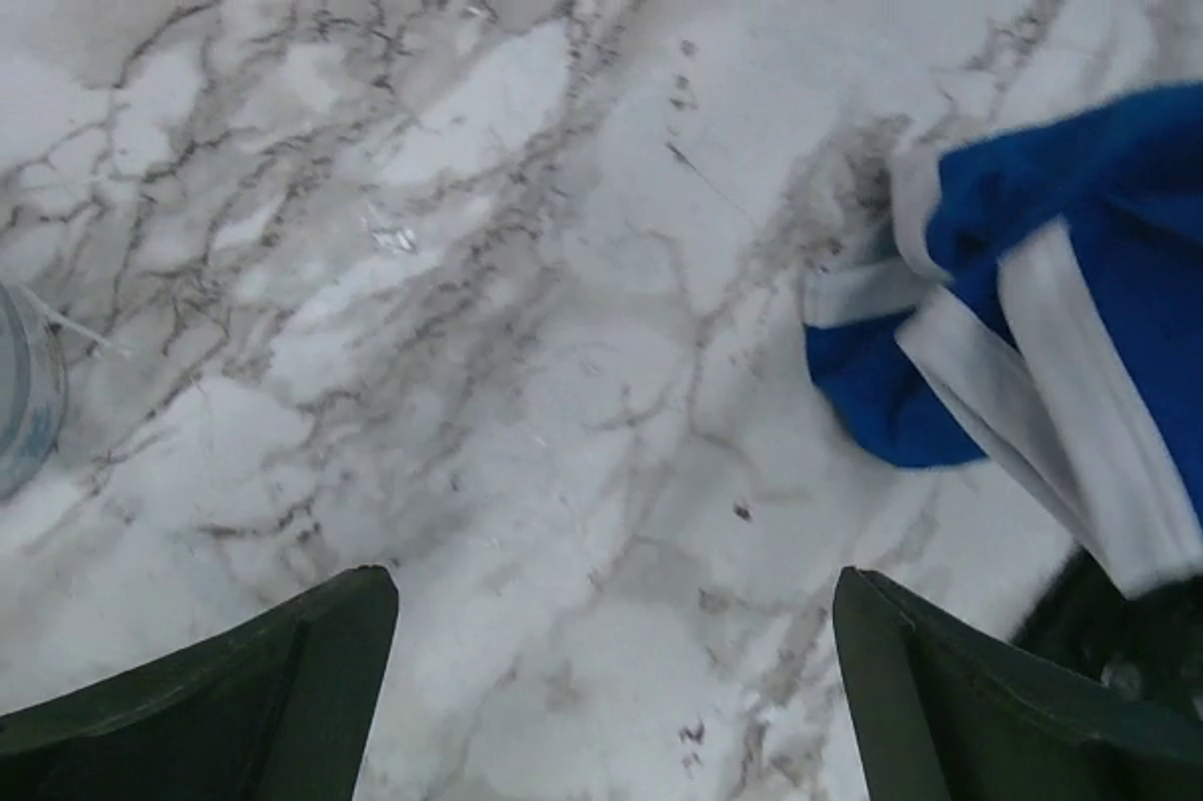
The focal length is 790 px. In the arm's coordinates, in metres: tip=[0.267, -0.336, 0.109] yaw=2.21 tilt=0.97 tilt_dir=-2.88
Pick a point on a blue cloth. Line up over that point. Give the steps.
Blue cloth: pixel (1113, 229)
Where the gripper would land: (472, 555)
Error right in the picture ~ 0.120 m
Error up in the picture ~ 0.081 m
Picture right, in the arm's axes = (cos(yaw), sin(yaw)) = (cos(2.21), sin(2.21)) = (-0.597, 0.803)
Picture up, in the arm's axes = (-sin(yaw), cos(yaw)) = (-0.803, -0.597)
Move = error right * picture right + error up * picture up = 0.120 * (-0.597, 0.803) + 0.081 * (-0.803, -0.597) = (-0.137, 0.048) m
New position = tip + move = (0.267, -0.336) + (-0.137, 0.048) = (0.130, -0.288) m
Distance to move = sqrt((-0.137)**2 + 0.048**2) = 0.145 m
Already lined up (within 0.02 m)? 0.145 >= 0.02, so no
